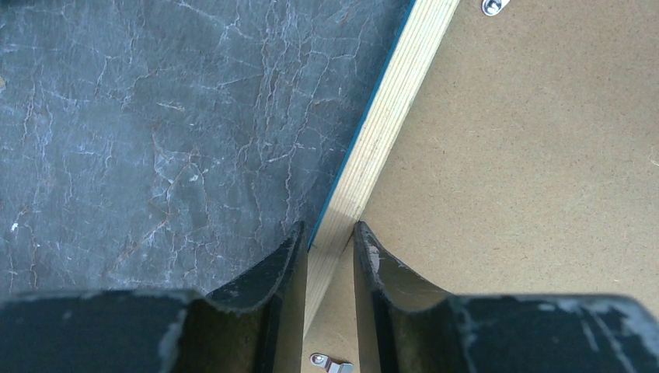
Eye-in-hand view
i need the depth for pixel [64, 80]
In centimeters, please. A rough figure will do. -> 15 cm
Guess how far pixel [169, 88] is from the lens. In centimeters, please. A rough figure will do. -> 15 cm
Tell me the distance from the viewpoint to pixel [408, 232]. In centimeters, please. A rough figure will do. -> 15 cm
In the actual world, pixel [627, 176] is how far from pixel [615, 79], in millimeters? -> 42 mm
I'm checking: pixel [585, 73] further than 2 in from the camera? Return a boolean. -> true
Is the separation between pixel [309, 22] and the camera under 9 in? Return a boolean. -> true
